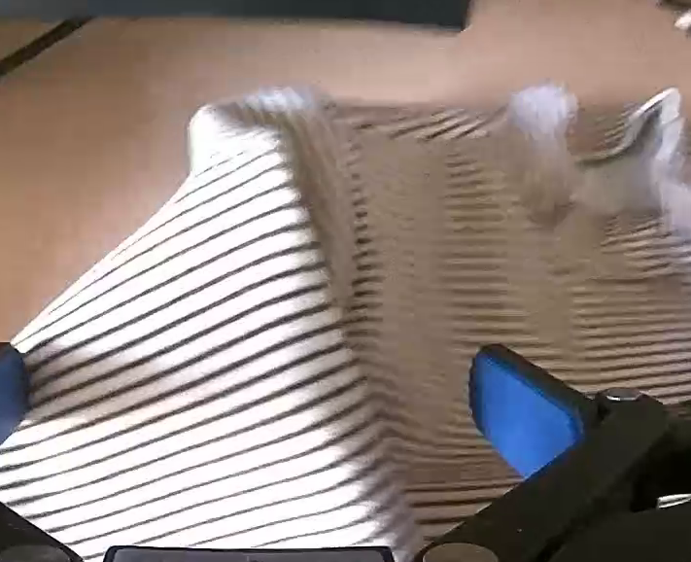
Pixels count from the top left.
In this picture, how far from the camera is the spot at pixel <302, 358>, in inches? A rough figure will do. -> 5in
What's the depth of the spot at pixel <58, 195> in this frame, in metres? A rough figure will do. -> 0.23m
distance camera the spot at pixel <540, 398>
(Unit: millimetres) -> 114mm
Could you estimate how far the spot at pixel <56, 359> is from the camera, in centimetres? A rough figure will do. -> 13cm
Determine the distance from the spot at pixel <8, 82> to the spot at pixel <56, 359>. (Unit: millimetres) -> 174mm
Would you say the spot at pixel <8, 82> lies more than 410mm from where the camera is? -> no
